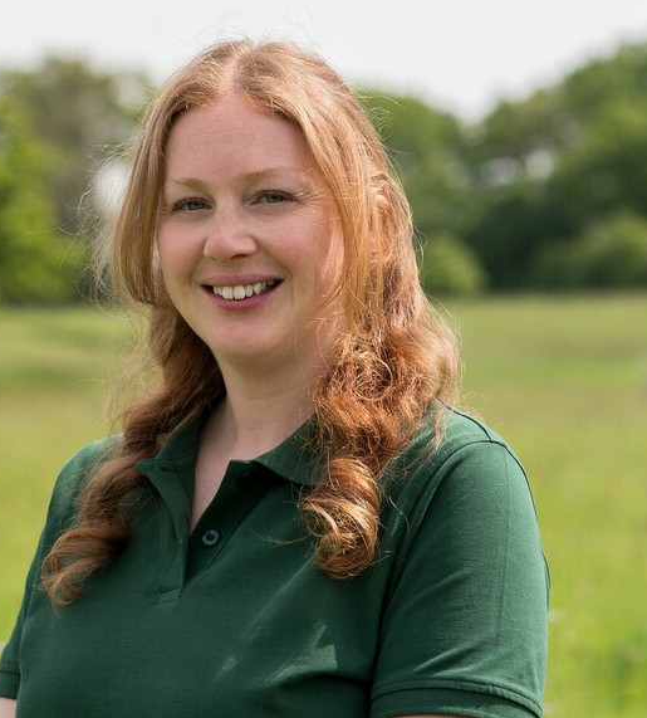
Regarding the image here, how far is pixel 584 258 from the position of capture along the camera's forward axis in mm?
60579

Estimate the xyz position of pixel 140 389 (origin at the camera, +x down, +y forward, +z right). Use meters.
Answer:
(0.06, 2.59, -0.34)

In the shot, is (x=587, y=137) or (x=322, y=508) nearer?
(x=322, y=508)

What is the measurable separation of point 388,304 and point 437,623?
588mm

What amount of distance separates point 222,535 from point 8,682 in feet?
1.65

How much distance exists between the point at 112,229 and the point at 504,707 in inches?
42.5

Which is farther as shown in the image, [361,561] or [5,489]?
[5,489]

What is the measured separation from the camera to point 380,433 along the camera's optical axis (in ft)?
6.60

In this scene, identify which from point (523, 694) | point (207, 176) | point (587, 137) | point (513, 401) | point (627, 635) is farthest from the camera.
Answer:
point (587, 137)

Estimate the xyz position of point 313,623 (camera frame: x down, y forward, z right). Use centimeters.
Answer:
(36, 188, -1)

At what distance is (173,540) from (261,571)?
0.65 ft

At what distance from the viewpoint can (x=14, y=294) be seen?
33036 mm

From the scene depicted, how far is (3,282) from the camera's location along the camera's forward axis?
105 ft

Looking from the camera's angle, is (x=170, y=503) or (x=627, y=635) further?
(x=627, y=635)

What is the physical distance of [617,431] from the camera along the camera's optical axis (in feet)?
50.2

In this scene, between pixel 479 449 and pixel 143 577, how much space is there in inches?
21.8

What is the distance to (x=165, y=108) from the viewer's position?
217cm

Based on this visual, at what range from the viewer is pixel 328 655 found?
185 cm

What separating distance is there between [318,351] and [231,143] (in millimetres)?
348

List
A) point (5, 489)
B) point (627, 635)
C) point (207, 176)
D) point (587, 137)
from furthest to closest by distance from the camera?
point (587, 137)
point (5, 489)
point (627, 635)
point (207, 176)

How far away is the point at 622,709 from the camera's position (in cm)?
569

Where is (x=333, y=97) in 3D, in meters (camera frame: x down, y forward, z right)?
(-0.40, 2.15, 0.02)

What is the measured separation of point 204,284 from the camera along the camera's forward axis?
2.21 metres
